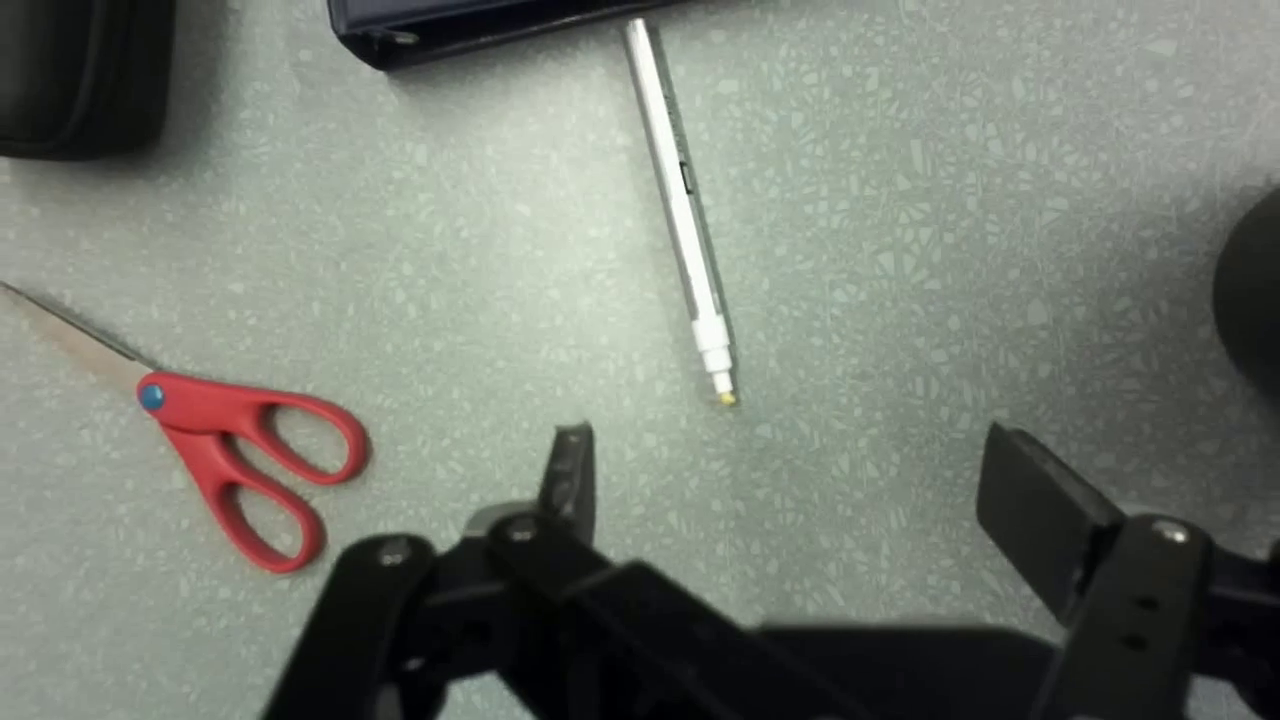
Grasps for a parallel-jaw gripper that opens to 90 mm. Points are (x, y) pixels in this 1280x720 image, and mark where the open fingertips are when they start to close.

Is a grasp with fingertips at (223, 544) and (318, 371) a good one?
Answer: Yes

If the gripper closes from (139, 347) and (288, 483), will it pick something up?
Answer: No

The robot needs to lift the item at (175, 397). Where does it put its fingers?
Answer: [[166, 510], [256, 325]]

